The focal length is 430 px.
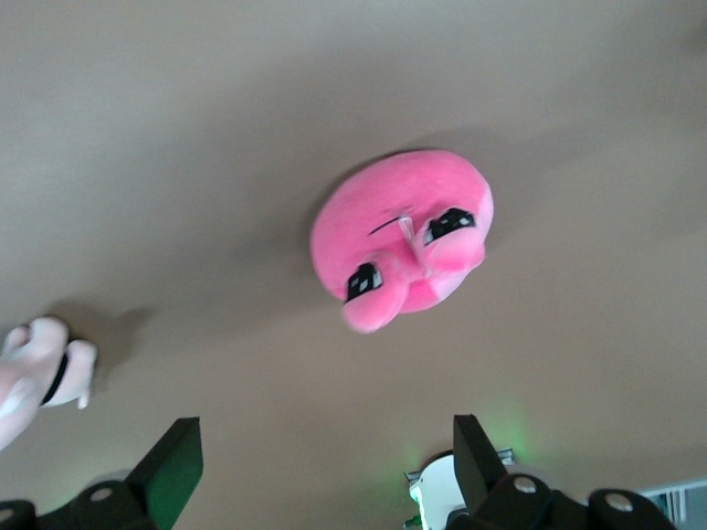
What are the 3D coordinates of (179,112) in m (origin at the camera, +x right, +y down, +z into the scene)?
(-0.184, -0.161, 0.443)

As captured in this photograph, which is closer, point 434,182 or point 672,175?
point 434,182

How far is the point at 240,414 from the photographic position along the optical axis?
0.680m

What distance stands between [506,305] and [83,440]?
725mm

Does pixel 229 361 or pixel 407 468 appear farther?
pixel 407 468

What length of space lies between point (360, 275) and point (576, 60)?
0.301m

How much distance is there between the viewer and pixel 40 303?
0.573m

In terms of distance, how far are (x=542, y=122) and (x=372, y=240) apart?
0.231m

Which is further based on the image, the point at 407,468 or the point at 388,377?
the point at 407,468

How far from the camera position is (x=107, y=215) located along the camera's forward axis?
0.506m

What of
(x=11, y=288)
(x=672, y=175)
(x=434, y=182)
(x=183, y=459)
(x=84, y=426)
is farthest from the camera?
(x=84, y=426)

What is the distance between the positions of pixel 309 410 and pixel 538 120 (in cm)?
51.4

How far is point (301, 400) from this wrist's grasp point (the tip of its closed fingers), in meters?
0.523

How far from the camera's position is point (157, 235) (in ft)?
1.700

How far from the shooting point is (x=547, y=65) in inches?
16.23

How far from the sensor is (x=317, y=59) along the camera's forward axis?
0.415 metres

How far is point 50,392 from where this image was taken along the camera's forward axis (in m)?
0.560

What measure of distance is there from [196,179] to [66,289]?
255 millimetres

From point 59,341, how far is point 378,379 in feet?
1.439

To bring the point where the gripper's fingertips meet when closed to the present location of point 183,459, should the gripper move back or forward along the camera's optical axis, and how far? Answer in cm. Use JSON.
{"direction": "back", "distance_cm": 3.0}

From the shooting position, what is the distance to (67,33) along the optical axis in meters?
0.408

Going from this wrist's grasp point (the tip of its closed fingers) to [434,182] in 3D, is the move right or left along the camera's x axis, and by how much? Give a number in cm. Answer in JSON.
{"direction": "right", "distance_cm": 7.9}

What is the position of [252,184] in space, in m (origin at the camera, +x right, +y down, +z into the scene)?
(-0.117, -0.093, 0.483)

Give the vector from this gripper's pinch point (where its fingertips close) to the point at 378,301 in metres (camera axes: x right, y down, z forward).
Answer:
(0.028, -0.033, 0.162)

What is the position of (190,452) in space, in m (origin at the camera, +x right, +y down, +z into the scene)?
(-0.054, 0.061, 0.139)

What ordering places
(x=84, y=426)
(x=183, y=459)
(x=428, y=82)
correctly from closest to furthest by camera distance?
(x=183, y=459) < (x=428, y=82) < (x=84, y=426)

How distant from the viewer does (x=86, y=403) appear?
0.631 metres
